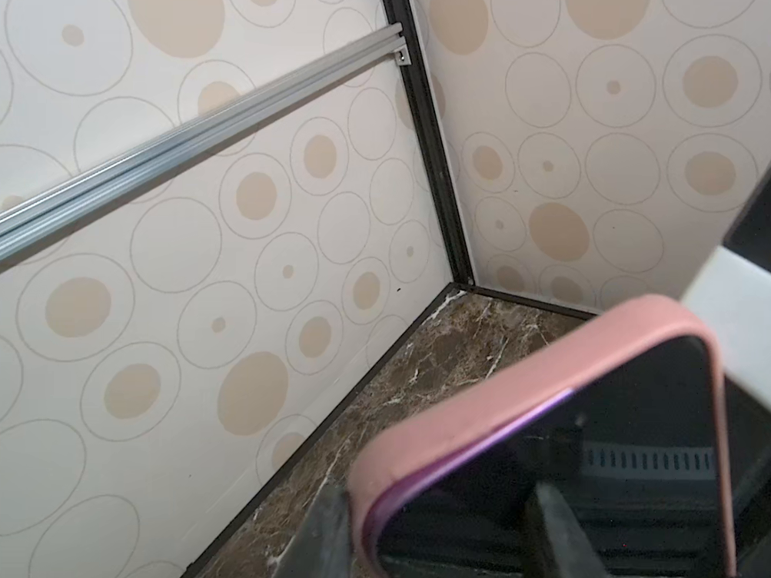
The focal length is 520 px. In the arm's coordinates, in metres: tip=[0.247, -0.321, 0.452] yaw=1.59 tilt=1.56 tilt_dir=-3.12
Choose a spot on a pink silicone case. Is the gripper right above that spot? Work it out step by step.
Pink silicone case: pixel (430, 443)
Where the gripper would land: (432, 519)
Gap right in the picture ~ 0.004 m
Gap up in the picture ~ 0.000 m
Picture right, in the arm's axes = (cos(yaw), sin(yaw)) = (cos(1.59), sin(1.59)) = (-0.019, 1.000)
Picture up, in the arm's axes = (-sin(yaw), cos(yaw)) = (-1.000, -0.019)
Move = gap right * picture right + gap up * picture up = 0.004 * (-0.019, 1.000) + 0.000 * (-1.000, -0.019) = (0.000, 0.004) m
Goal = tip + move = (0.247, -0.321) + (0.000, 0.004) = (0.247, -0.317) m
Length of the move = sqrt(0.000**2 + 0.004**2) = 0.004 m
Lined up (within 0.02 m)? 0.004 < 0.02, so yes
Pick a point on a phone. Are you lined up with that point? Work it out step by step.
Phone: pixel (594, 417)
Where the gripper would land: (432, 519)
Gap right in the picture ~ 0.031 m
Gap up in the picture ~ 0.003 m
Picture right, in the arm's axes = (cos(yaw), sin(yaw)) = (cos(1.59), sin(1.59)) = (-0.019, 1.000)
Picture up, in the arm's axes = (-sin(yaw), cos(yaw)) = (-1.000, -0.019)
Move = gap right * picture right + gap up * picture up = 0.031 * (-0.019, 1.000) + 0.003 * (-1.000, -0.019) = (-0.004, 0.031) m
Goal = tip + move = (0.247, -0.321) + (-0.004, 0.031) = (0.243, -0.290) m
Length of the move = sqrt((-0.004)**2 + 0.031**2) = 0.031 m
Lined up (within 0.02 m)? 0.031 >= 0.02, so no
